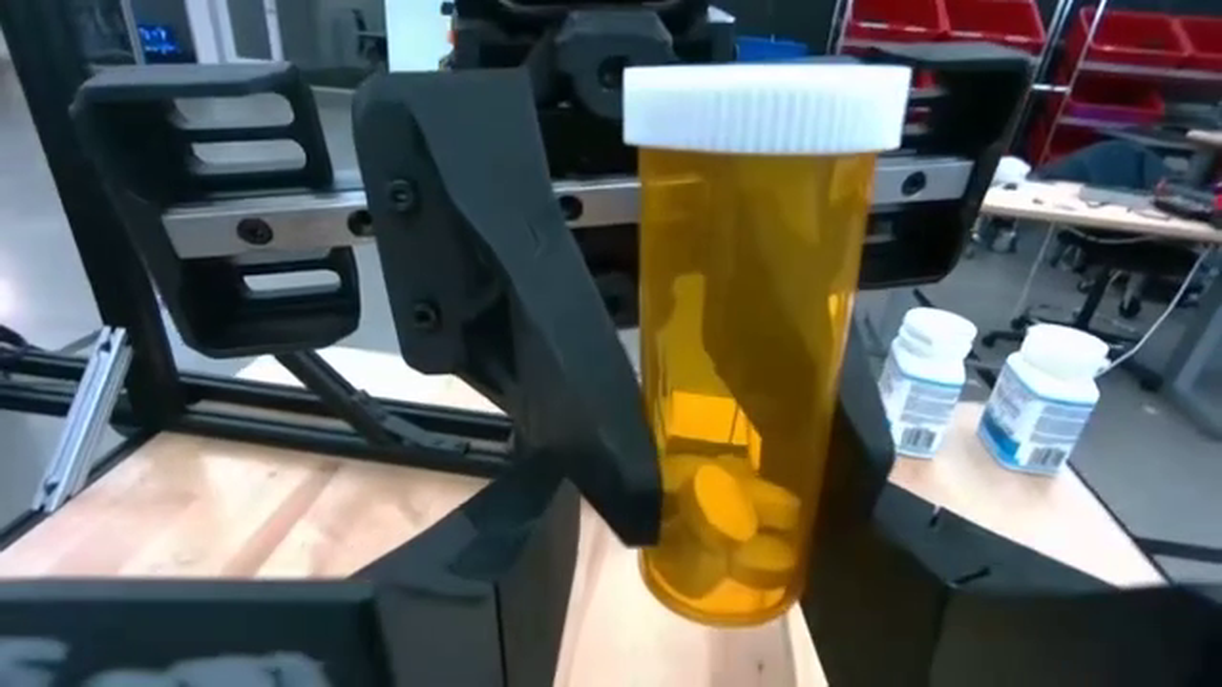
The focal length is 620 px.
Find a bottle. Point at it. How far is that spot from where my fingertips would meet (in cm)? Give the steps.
Where the fingertips would meet: pixel (673, 452), depth ≈ 10.9 cm
Bottle: pixel (923, 378), depth ≈ 35.8 cm
Forward = object depth − fingertip depth = 35.8 − 10.9 = 24.9 cm
Right of the fingertips ≈ 17.0 cm
Down from the fingertips ≈ 0.0 cm
Total distance = √(forward² + right² + down²) = √(24.9² + 17.0² + 0.0²) = 30.1 cm
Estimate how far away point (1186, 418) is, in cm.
244.8
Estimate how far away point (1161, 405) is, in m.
2.530
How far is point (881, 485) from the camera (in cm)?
7.5
